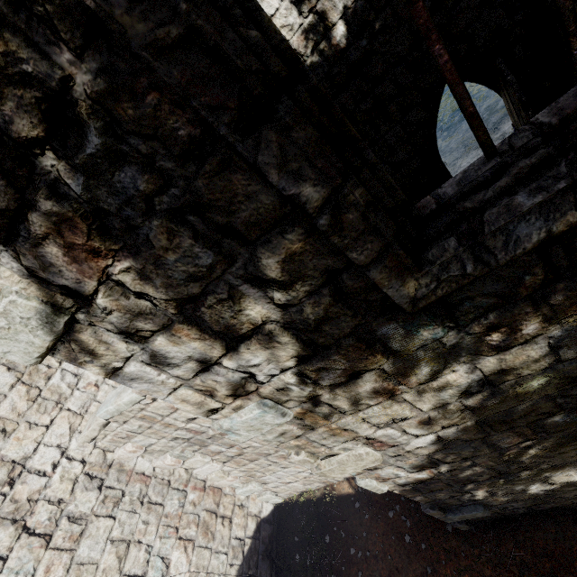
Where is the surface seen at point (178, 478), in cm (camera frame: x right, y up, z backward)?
(-264, -458, -696)

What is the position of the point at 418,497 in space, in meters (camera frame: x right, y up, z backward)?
(1.78, -2.86, -3.95)

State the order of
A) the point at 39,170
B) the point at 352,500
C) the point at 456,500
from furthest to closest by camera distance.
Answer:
the point at 352,500 → the point at 456,500 → the point at 39,170

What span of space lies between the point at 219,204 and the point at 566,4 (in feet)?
4.55

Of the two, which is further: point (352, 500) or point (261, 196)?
point (352, 500)

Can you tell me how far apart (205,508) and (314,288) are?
7.97 meters

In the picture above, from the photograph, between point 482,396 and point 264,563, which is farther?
point 264,563

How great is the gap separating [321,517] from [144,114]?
350 inches

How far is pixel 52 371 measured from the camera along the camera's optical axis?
627 centimetres

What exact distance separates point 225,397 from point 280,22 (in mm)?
6052

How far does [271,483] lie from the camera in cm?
750

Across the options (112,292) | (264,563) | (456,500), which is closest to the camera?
(112,292)

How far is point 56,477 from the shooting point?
18.0ft

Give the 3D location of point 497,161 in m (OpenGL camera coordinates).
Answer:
(0.91, 0.55, -1.26)

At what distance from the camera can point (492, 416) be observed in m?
2.45

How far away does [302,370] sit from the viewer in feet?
6.57

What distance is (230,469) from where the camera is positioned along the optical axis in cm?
682

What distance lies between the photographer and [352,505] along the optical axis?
6797 mm

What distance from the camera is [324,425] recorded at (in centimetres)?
255

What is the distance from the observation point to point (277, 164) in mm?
1056

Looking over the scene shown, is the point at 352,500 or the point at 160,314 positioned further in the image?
the point at 352,500

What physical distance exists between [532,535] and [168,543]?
677 centimetres

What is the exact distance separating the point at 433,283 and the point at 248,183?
3.33 ft
